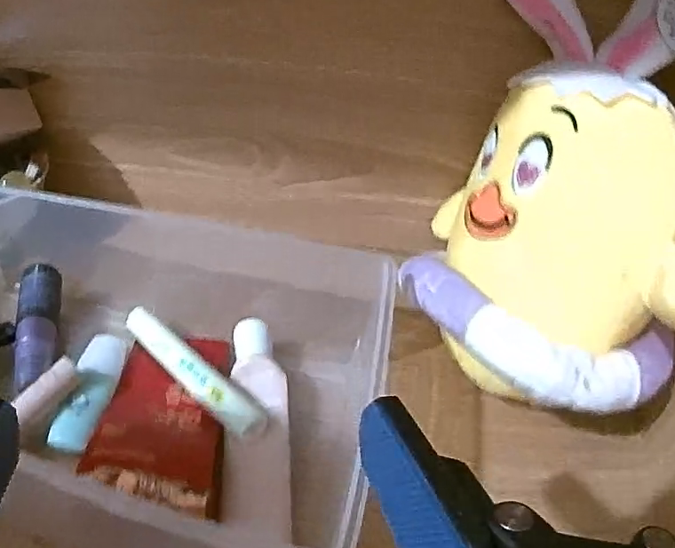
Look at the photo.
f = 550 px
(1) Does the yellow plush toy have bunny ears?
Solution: Yes, pink and white ones
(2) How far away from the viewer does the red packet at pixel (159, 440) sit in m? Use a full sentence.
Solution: The depth of the red packet at pixel (159, 440) is 0.221 m.
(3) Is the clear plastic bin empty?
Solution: No, it has several items in it.
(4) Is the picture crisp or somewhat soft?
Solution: Somewhat soft and blurry
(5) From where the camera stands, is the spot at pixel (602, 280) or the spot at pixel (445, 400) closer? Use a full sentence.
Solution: Measured from the camera, the closer of the spot at pixel (602, 280) and the spot at pixel (445, 400) is the spot at pixel (602, 280).
